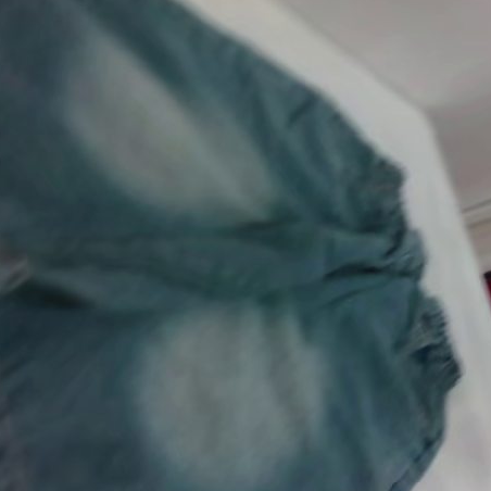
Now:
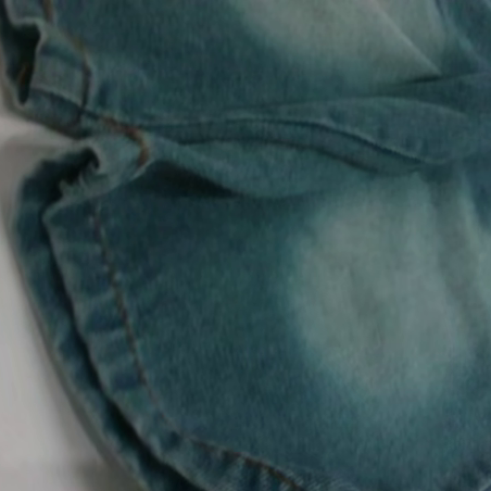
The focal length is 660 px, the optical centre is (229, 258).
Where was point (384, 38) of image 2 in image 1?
[221, 193]
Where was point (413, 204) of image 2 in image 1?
[246, 323]
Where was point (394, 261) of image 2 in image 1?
[229, 368]
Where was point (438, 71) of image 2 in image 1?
[268, 219]
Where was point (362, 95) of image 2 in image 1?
[204, 235]
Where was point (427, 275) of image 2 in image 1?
[257, 381]
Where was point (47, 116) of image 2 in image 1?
out of view
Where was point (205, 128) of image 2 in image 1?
[70, 255]
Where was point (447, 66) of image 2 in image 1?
[275, 216]
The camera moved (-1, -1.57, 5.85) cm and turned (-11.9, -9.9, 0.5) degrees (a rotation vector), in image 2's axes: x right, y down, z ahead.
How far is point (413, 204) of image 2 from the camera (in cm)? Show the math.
In image 1: (246, 323)
Lens distortion: small
With the camera's turn undone = (246, 323) rotated by (11.9, 9.9, -0.5) degrees = (362, 184)
Disparity in x = 362 − 413 = -51 px
Pixels from centre = 362 − 229 = 133 px
Depth = (focal length × move right − pixels from centre × move ahead) ÷ disparity = (660 × (-1) − 133 × 5.85) ÷ (-51) = (-660 − 778.05) ÷ (-51) = -1438.05 ÷ (-51) = 28.2 cm
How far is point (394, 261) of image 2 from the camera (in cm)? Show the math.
In image 1: (229, 368)
Lens distortion: small
With the camera's turn undone = (229, 368) rotated by (11.9, 9.9, -0.5) degrees = (344, 230)
Disparity in x = 344 − 394 = -50 px
Pixels from centre = 344 − 229 = 115 px
Depth = (focal length × move right − pixels from centre × move ahead) ÷ disparity = (660 × (-1) − 115 × 5.85) ÷ (-50) = (-660 − 672.75) ÷ (-50) = -1332.75 ÷ (-50) = 26.7 cm
